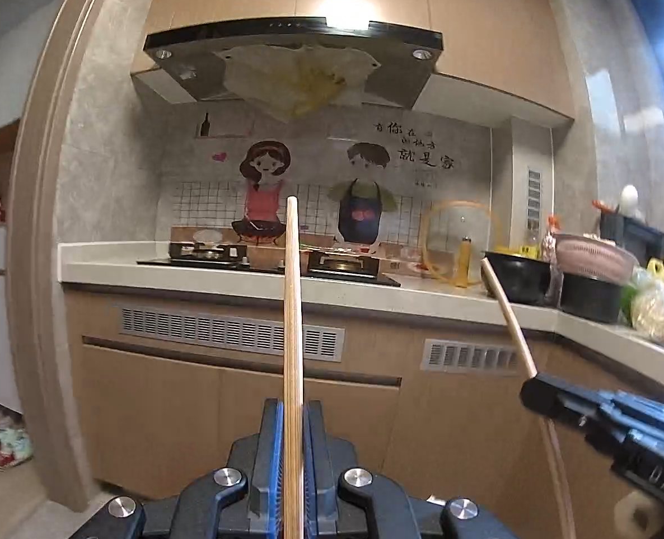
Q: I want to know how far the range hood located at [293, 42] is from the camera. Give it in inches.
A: 34.2
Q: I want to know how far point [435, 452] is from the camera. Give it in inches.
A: 31.2
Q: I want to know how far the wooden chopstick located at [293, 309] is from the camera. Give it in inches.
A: 5.2
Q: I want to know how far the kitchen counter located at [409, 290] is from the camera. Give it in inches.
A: 29.3
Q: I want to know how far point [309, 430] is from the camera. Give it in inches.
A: 3.7
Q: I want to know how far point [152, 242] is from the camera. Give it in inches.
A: 50.6
